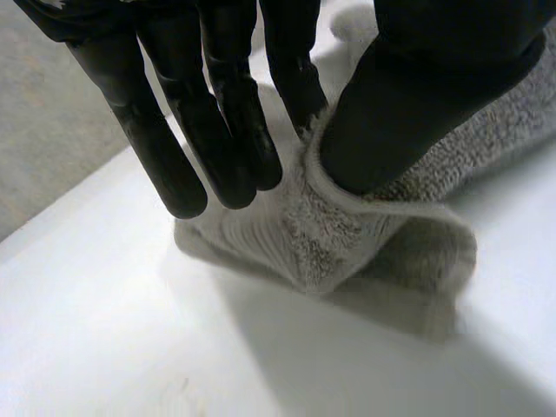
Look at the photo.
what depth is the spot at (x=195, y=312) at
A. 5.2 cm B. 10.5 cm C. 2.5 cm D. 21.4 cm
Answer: D
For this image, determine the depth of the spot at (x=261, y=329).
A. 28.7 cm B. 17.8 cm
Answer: B
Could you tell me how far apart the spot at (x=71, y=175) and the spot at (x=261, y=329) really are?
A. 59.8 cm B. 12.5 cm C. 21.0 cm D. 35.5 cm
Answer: A
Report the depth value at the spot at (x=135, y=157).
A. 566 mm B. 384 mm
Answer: A
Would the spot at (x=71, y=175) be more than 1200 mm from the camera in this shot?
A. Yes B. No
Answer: B
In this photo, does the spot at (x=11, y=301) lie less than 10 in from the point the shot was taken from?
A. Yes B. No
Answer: B
